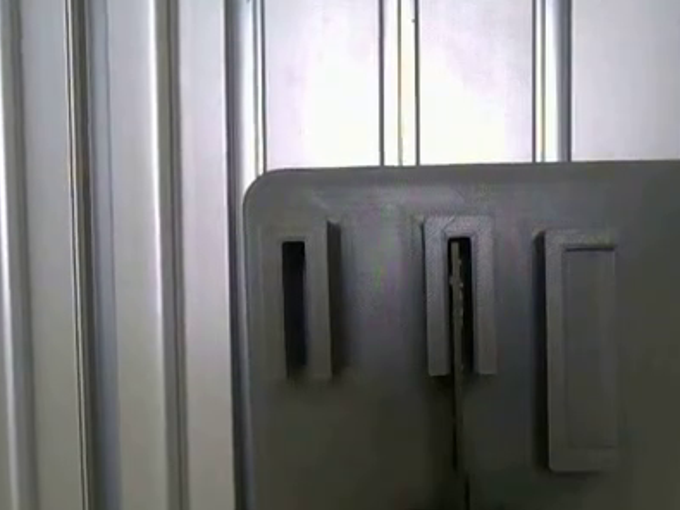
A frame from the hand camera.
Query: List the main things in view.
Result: Grey panel, raised holders, thin strip, ribbed metallic surface
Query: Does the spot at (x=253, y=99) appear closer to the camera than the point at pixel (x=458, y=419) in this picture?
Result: No
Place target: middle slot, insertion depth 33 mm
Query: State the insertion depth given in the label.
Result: 33 mm
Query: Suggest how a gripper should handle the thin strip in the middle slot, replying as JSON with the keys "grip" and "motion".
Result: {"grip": "pinch gently across its flat faces", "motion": "slide it straight along the slot without twisting"}
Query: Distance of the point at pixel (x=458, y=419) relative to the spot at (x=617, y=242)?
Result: 0.057 meters
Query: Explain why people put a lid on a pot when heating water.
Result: A lid traps heat and steam, so the water boils sooner and uses less energy.
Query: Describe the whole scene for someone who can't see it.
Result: A dark grey panel with a rounded corner sits in front of a silvery, ribbed metallic surface. Three raised upright holders stand in a row on the panel, and a thin strip sits in the middle one. Bright light reflects off the metal near the top.
